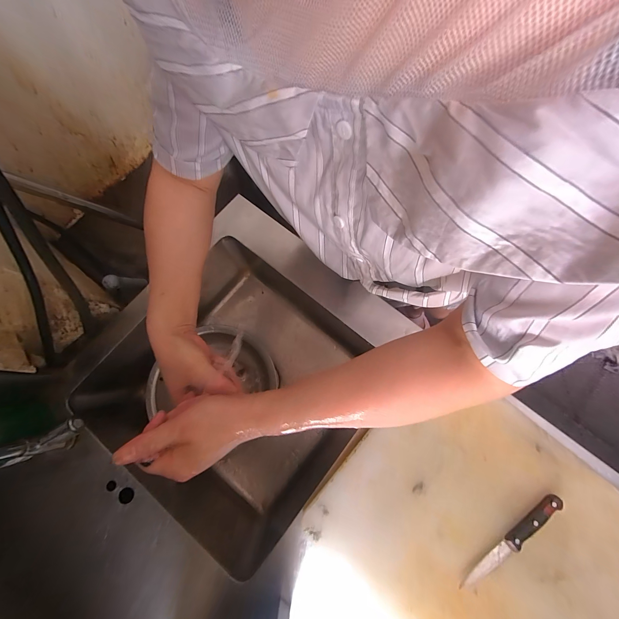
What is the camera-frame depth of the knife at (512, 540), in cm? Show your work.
Edges: (466, 586), (559, 497)
Actual size across the view ≈ 17.8 cm
Size in pixels = sqrt((559 - 466)^2 + (586 - 497)^2) = 129 px
Focal length ≈ 270 px
Depth = focal length * actual size / size in pixels = 270 * 17.8 / 129 = 37.3 cm
